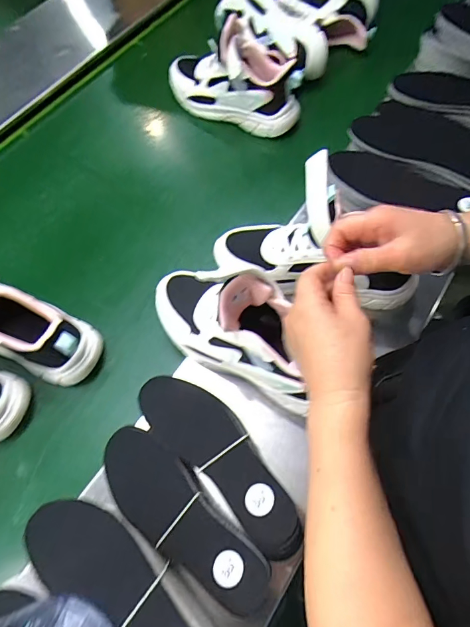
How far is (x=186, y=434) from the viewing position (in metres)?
0.42

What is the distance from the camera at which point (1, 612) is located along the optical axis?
31.9 centimetres

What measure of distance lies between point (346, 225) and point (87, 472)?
0.40 metres

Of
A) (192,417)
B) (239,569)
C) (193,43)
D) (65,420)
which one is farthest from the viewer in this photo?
(193,43)

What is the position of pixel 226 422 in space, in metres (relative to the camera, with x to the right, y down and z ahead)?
(-0.009, 0.120, 0.427)

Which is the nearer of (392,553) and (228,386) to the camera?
(392,553)

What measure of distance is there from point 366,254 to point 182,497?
295 mm

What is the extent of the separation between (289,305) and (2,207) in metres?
0.56

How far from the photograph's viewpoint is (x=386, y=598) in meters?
0.22

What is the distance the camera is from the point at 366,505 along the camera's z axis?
245 millimetres

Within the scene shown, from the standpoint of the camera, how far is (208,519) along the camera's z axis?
1.265ft

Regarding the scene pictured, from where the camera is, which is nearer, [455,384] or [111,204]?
[455,384]

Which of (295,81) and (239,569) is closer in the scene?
(239,569)

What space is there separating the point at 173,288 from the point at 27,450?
10.77 inches

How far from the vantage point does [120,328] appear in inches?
22.33

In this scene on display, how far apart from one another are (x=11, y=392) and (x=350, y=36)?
37.13 inches

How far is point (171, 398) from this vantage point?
0.43 metres

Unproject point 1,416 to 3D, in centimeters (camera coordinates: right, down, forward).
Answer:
(-29.0, 12.8, 47.9)

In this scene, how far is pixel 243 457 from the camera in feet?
1.32

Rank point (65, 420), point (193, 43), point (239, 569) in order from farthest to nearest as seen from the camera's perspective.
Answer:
1. point (193, 43)
2. point (65, 420)
3. point (239, 569)

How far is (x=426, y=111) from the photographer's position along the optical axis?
692 millimetres

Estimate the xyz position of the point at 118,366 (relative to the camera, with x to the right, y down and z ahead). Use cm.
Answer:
(-16.3, 7.5, 54.3)

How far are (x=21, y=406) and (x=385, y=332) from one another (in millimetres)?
504
